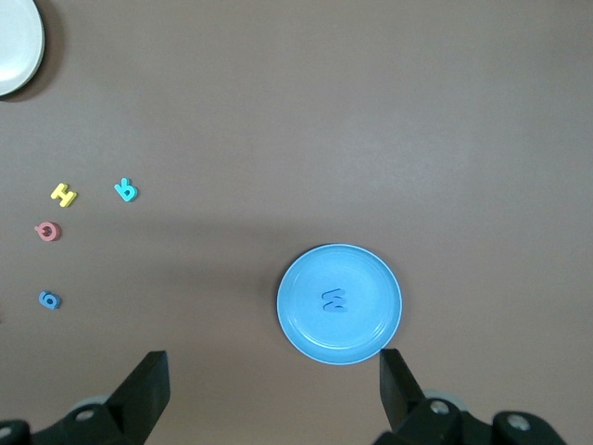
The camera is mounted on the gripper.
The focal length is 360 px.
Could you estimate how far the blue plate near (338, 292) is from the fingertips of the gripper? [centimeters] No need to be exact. 43
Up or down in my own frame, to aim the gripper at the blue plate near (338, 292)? down
